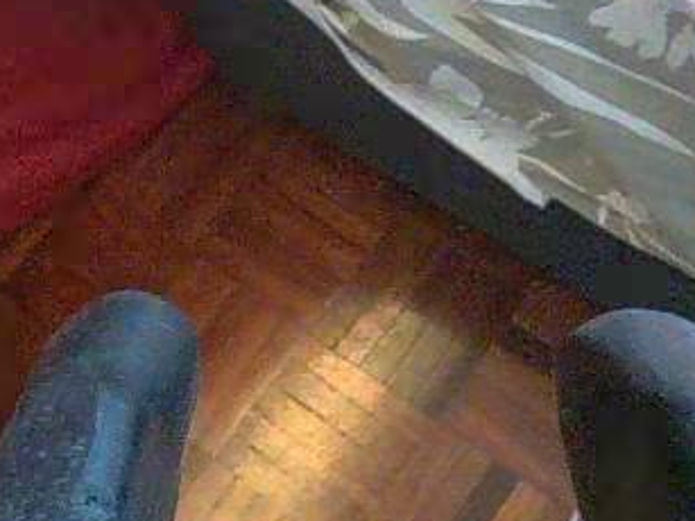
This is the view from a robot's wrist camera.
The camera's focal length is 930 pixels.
Which sits in front relative to the camera, the surface at <381, 381> or the surface at <687, 363>?
Answer:
surface at <687, 363>
Less than 0.5 meters from the camera: is that where the surface at <277, 402> is? True or false?
Answer:
false
What distance separates the surface at <109, 78> from the camera, in m? Digits only.
Answer:
0.733
The surface at <277, 402> is how far from the surface at <433, 302>, in m? Digits only.
Answer:
0.147
